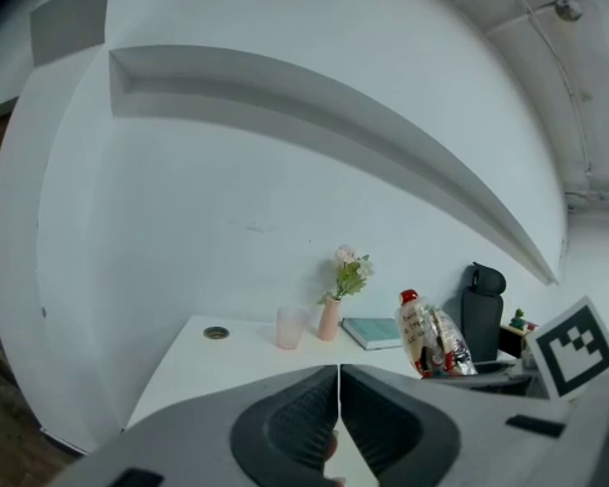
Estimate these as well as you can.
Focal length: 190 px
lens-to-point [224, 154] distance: 0.548m
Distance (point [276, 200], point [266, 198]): 0.031m
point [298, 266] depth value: 0.609m
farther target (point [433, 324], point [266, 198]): point [266, 198]
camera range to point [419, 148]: 0.619m
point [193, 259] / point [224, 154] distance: 0.325m
